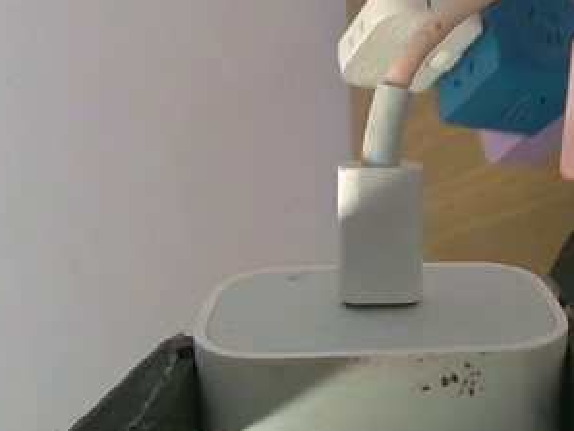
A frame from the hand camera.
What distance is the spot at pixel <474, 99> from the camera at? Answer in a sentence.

From the lens, the spot at pixel <474, 99> is about 0.360 meters away.

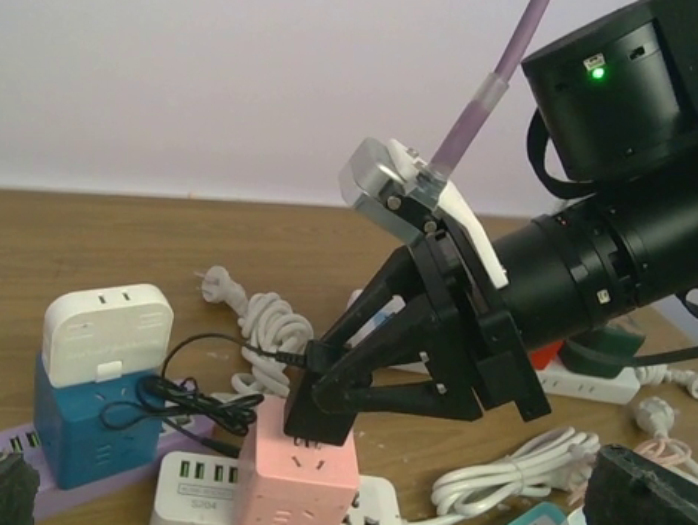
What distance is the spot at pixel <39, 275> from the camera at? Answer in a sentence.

From the lens, the spot at pixel <39, 275> is about 0.496 meters away.

